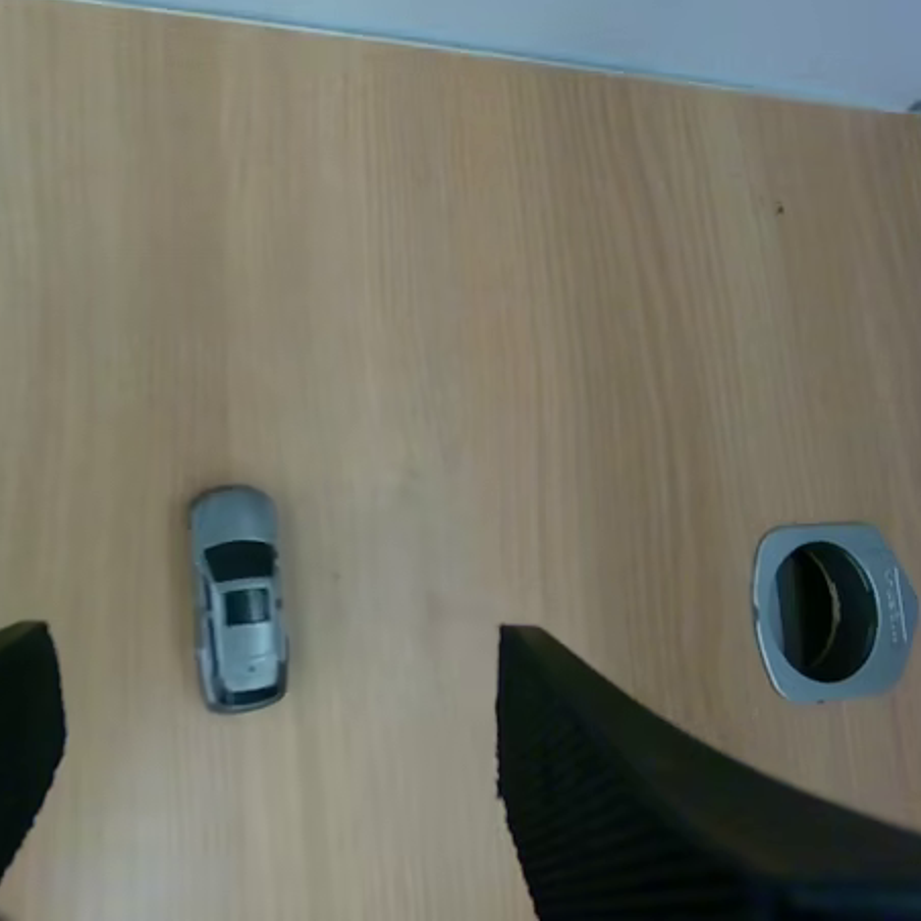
[request] What's the end-to-end length of the small grey toy car, in cm? Round it.
[reply] 7 cm
[request] What depth would a depth sensor at the camera report for the small grey toy car, in cm? Round it.
[reply] 23 cm
